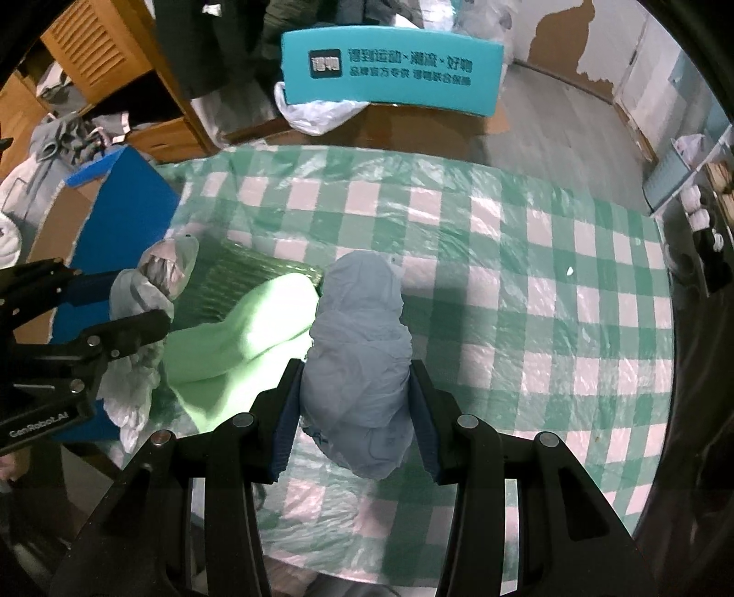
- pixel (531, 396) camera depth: 0.201m.
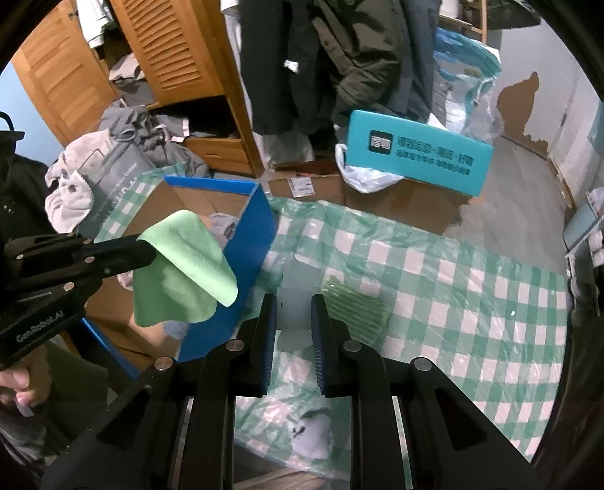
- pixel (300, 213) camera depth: 0.399m.
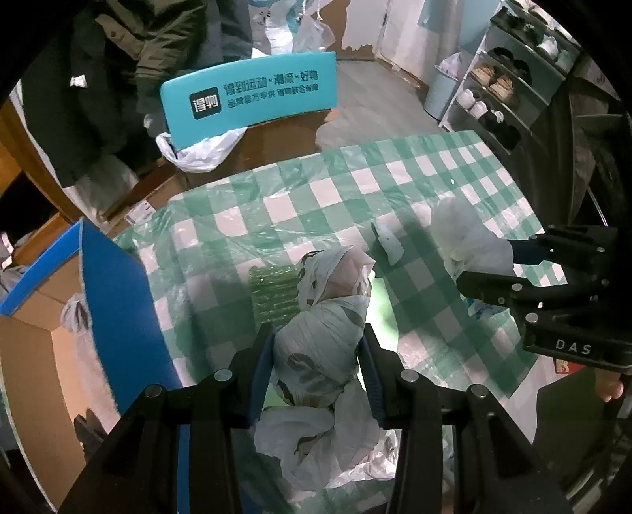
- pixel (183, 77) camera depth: 0.261m.
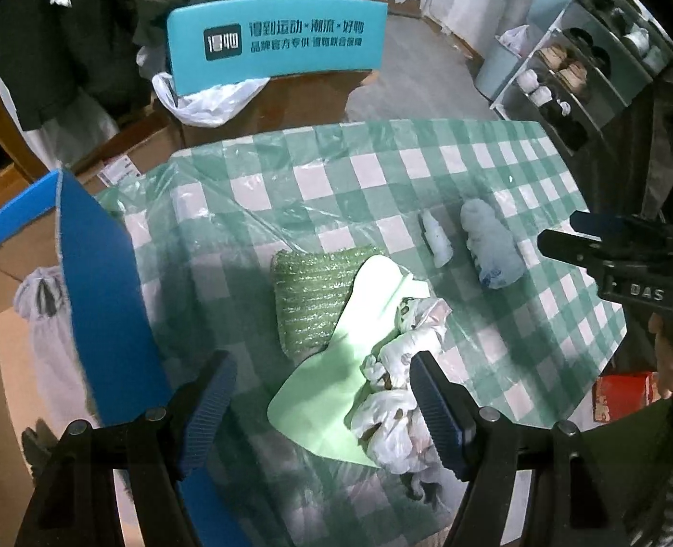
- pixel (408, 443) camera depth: 0.182m.
